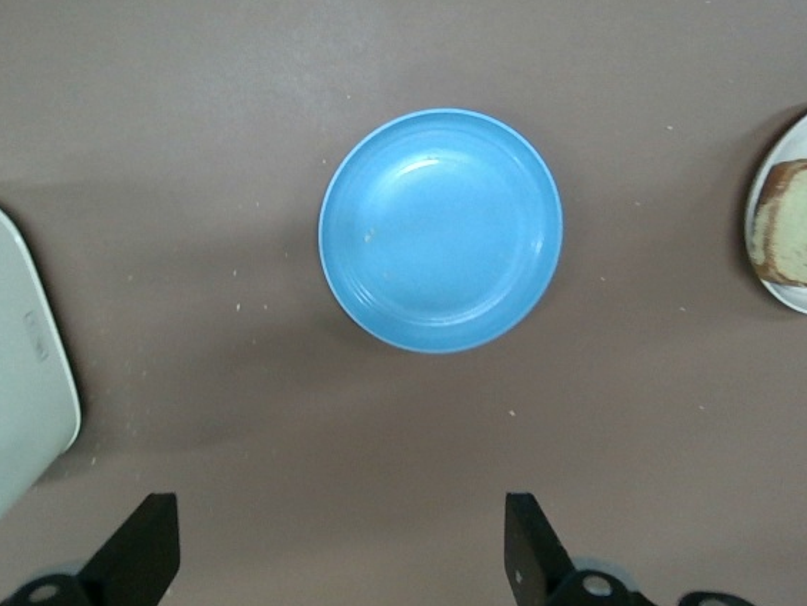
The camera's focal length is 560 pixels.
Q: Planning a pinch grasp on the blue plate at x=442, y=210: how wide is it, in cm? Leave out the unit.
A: 19.9
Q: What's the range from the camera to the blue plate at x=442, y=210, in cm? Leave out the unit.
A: 45.8
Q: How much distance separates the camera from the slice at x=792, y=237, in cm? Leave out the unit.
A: 44.9
